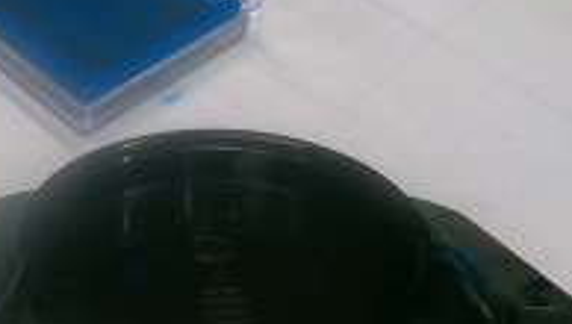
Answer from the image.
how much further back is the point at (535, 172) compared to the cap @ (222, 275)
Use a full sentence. Taking the cap @ (222, 275) as the reference, the point at (535, 172) is farther away by 16.9 centimeters.
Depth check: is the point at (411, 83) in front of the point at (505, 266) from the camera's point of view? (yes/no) No.
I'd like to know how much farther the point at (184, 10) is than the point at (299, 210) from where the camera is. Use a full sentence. How much farther the point at (184, 10) is than the point at (299, 210) from the camera: 15.1 centimeters.
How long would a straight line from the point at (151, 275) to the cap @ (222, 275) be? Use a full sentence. The distance from the point at (151, 275) to the cap @ (222, 275) is 1.0 centimeters.
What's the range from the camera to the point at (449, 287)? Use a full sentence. The camera is separated from the point at (449, 287) by 8.4 centimeters.
